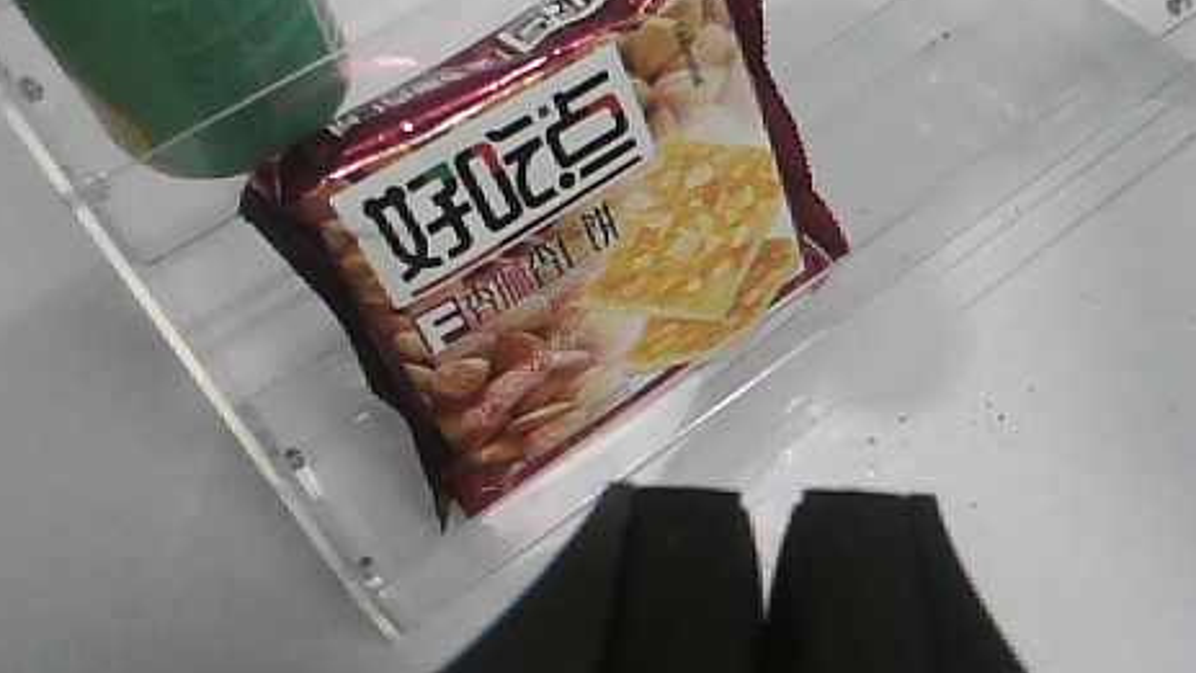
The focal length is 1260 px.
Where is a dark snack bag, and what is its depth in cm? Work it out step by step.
Position in the image: (568, 220)
Edge pixels: (356, 347), (771, 87)
Size in pixels = √((771 - 356)² + (347 - 87)²) = 490 px
Physical size ≈ 13.4 cm
Depth = focal length × physical size / size in pixels = 1260 × 13.4 / 490 = 34.5 cm
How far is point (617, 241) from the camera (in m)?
0.344
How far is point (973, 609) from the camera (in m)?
0.097
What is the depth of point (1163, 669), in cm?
34.5
